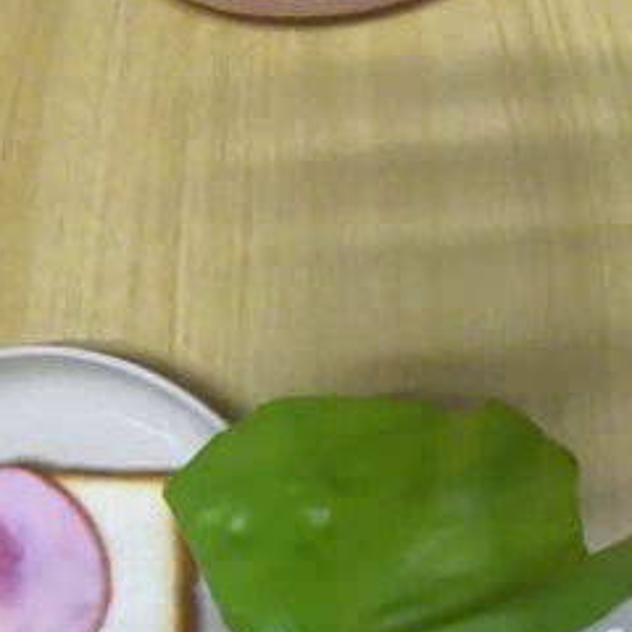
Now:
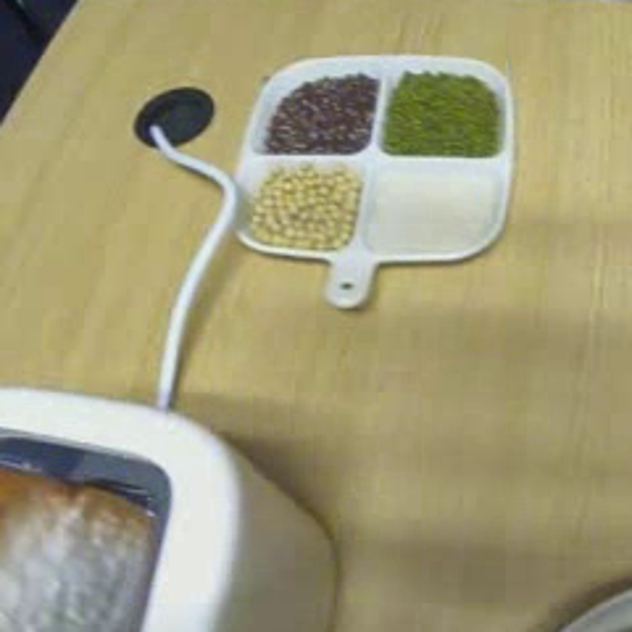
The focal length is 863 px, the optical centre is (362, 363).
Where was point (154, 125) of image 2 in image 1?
out of view
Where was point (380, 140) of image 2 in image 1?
out of view
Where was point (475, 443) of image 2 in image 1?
out of view
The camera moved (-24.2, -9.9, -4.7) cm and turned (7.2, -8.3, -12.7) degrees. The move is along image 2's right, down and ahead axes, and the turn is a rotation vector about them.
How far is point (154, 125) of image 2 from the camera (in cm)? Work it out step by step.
Same point in image 1: out of view, so can't triangulate
Estimated depth ≈ 56.9 cm
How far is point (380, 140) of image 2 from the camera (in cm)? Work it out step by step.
Same point in image 1: out of view, so can't triangulate
Estimated depth ≈ 50.7 cm
